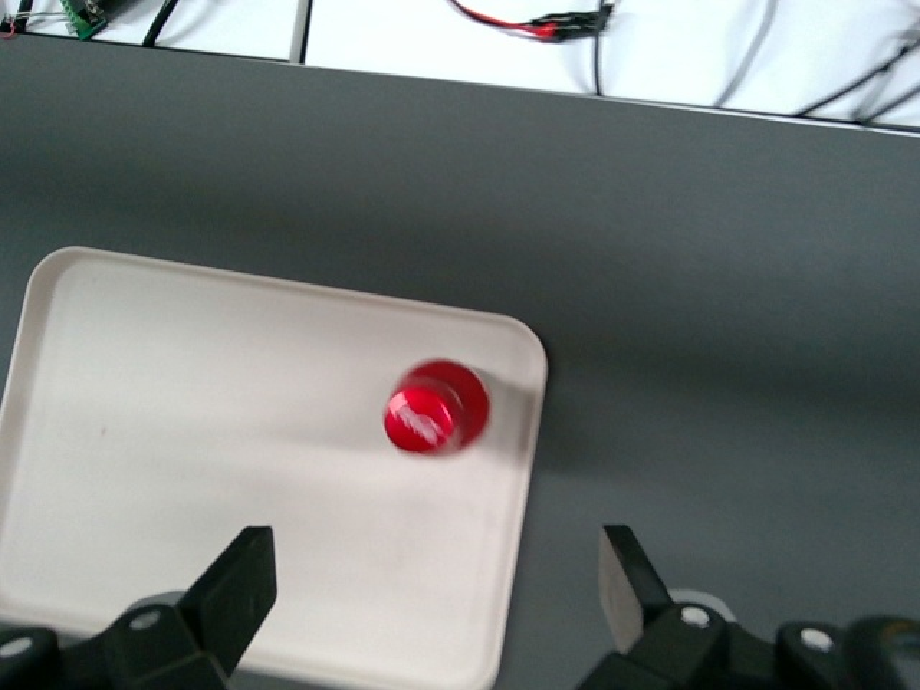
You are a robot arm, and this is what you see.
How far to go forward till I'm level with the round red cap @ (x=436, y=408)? about 129mm
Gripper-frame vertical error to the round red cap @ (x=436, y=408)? 5mm up
